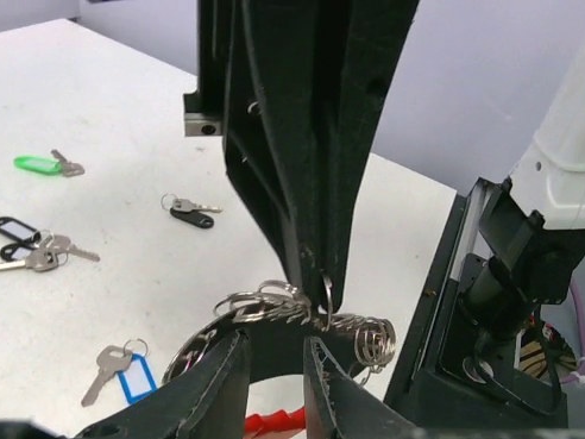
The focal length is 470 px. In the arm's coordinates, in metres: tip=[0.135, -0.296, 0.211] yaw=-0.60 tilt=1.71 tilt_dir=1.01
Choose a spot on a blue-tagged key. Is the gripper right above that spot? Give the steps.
Blue-tagged key: pixel (138, 381)
Spot straight below the gripper: (264, 374)
Error right in the image ≈ -0.067 m
Error up in the image ≈ 0.108 m
Image right, in the arm's axes = (cos(yaw), sin(yaw)) = (cos(-0.60), sin(-0.60)) = (0.825, -0.565)
Image up, in the arm's axes = (-sin(yaw), cos(yaw)) = (0.565, 0.825)
Move = error right · image right + error up · image up = -0.067 · (0.825, -0.565) + 0.108 · (0.565, 0.825) = (0.006, 0.127) m
Goal = tip + move = (0.135, -0.296) + (0.006, 0.127) = (0.141, -0.169) m
Distance to move = √(0.006² + 0.127²) = 0.127 m
Lined up (within 0.02 m)? 0.127 ≥ 0.02, so no
